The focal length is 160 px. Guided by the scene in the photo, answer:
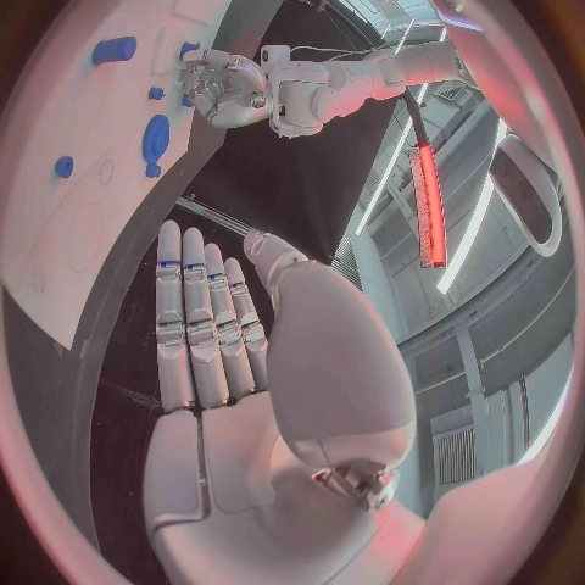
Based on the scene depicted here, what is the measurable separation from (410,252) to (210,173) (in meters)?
2.727

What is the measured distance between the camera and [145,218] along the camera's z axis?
0.233 meters

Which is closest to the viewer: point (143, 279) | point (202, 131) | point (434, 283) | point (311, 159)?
point (202, 131)

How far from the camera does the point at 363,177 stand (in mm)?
1026

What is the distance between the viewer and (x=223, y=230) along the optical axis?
994 millimetres

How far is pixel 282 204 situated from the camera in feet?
3.503

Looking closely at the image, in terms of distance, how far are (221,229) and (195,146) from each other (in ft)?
2.192

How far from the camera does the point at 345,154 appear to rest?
2.994 ft

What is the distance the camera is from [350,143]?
87.0cm

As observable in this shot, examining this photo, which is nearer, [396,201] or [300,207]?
[300,207]

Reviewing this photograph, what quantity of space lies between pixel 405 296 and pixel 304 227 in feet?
6.467

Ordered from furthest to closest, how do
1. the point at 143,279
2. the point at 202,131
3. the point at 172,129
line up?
the point at 143,279 > the point at 202,131 > the point at 172,129

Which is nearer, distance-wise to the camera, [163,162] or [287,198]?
[163,162]

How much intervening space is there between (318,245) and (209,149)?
3.344 feet

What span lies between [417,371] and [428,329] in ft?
2.044

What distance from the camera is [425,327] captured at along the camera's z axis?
1.494 metres

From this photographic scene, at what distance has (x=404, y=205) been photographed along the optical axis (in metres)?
2.011

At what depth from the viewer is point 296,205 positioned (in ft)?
3.583

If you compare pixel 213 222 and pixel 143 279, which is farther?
pixel 213 222

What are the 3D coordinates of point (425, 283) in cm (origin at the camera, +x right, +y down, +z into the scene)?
(203.1, -10.2, 189.5)

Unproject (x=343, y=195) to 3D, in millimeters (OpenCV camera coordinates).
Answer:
(414, -571, 1094)

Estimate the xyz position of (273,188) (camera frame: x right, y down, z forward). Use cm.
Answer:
(-8.7, -54.4, 99.3)

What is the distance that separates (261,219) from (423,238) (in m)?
0.964
